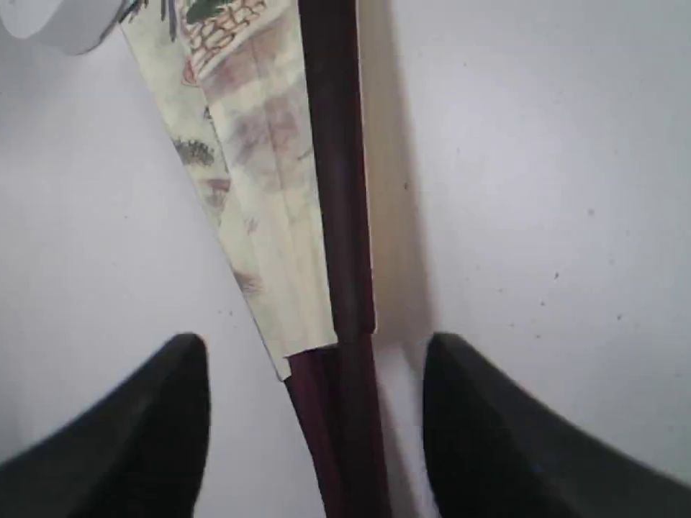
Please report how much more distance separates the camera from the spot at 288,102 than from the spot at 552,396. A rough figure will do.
~5 cm.

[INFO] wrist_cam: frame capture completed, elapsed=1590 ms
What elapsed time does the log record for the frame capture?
1590 ms

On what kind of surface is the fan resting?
A plain, whitish surface

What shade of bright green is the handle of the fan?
The handle of the fan is not green; it is a dark reddish brown.

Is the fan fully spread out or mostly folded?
Mostly folded

